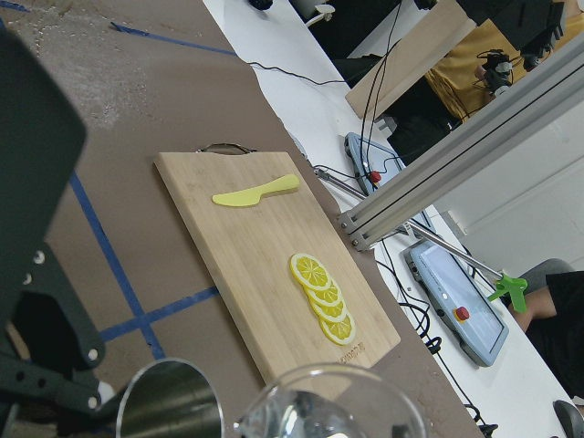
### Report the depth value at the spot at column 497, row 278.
Close to 1076 mm.

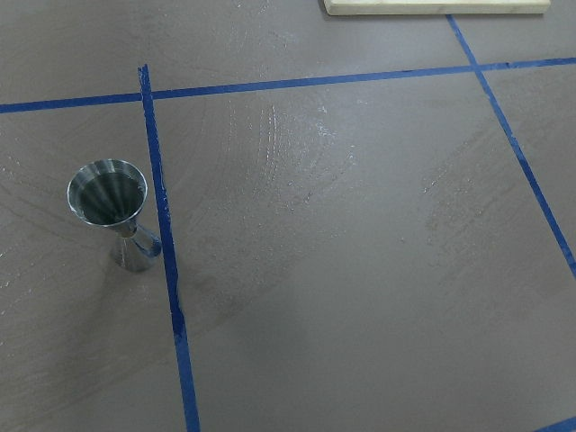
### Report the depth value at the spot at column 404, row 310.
Close to 388 mm.

